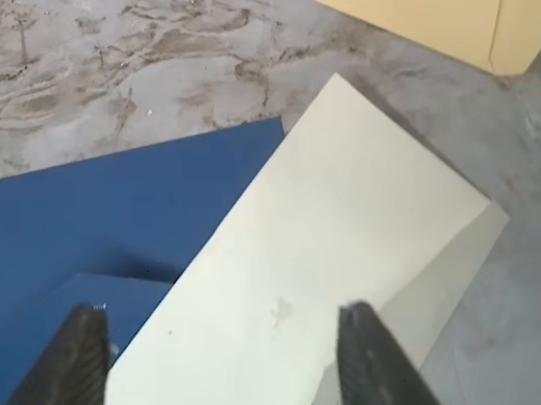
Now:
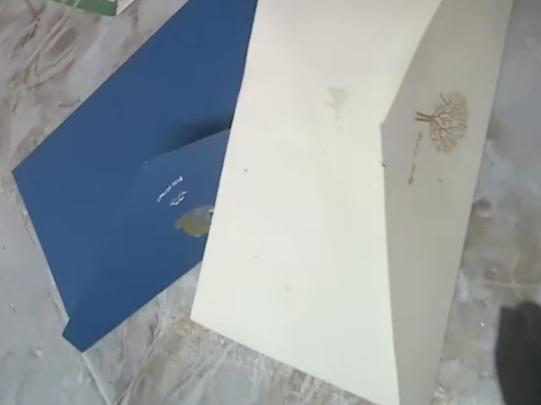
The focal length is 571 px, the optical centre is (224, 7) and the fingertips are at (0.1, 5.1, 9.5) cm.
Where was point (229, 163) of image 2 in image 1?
[157, 317]
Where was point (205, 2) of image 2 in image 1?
[196, 149]
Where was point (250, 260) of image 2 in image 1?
out of view
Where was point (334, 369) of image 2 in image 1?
out of view
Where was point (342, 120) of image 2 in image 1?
[278, 333]
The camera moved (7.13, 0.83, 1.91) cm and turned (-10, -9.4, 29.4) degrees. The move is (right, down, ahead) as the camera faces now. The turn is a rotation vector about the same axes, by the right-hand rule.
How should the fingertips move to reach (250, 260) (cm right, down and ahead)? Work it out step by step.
Same point in image 1: out of view, so can't triangulate
Depth ≈ 27.1 cm
Right of the camera ≈ 1.2 cm
Down from the camera ≈ 11.2 cm
Offset = (right, down, depth) - fingertips = (1.2, 11.2, 27.1) - (0.1, 5.1, 9.5) = (1.1, 6.1, 17.6) cm
If I closed now, would that point be between the fingertips? no
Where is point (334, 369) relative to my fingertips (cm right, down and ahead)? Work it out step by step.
Same point in image 1: out of view, so can't triangulate
Depth ≈ 25.0 cm
Right of the camera ≈ 4.8 cm
Down from the camera ≈ 14.8 cm
Offset = (right, down, depth) - fingertips = (4.8, 14.8, 25.0) - (0.1, 5.1, 9.5) = (4.7, 9.7, 15.5) cm
If I closed now, would that point be between the fingertips? no
